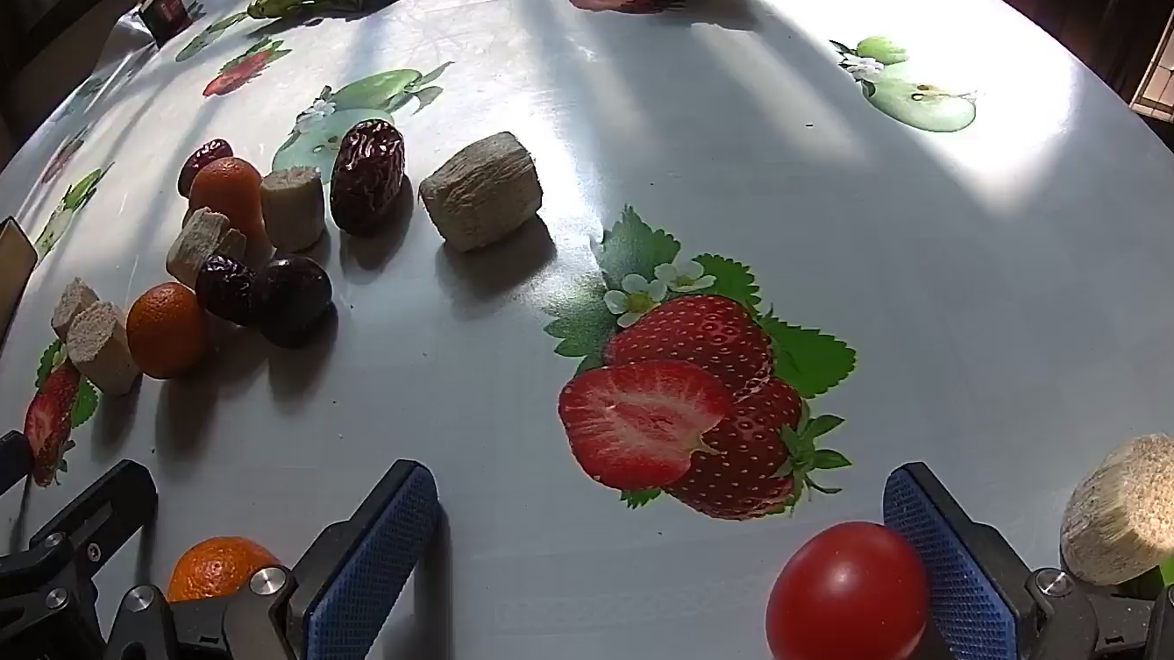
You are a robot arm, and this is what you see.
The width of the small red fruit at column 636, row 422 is 4 centimetres.
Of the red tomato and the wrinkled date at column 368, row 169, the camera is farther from the wrinkled date.
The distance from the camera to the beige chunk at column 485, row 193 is 14 centimetres.
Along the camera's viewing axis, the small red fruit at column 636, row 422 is 12 centimetres out.
